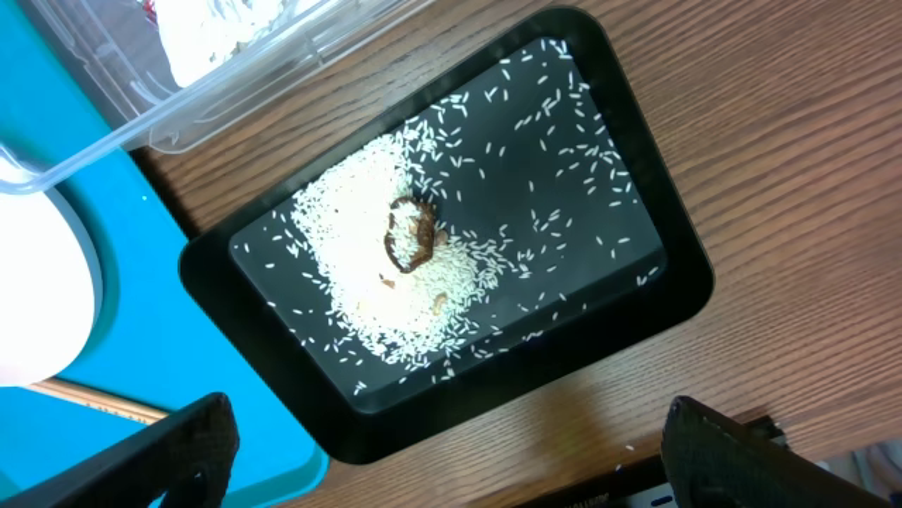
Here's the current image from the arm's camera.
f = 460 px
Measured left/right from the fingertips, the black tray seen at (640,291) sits 12.5 cm right.
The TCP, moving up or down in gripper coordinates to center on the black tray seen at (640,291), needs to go 7.5 cm down.
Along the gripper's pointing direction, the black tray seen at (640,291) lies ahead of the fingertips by 18.9 cm.
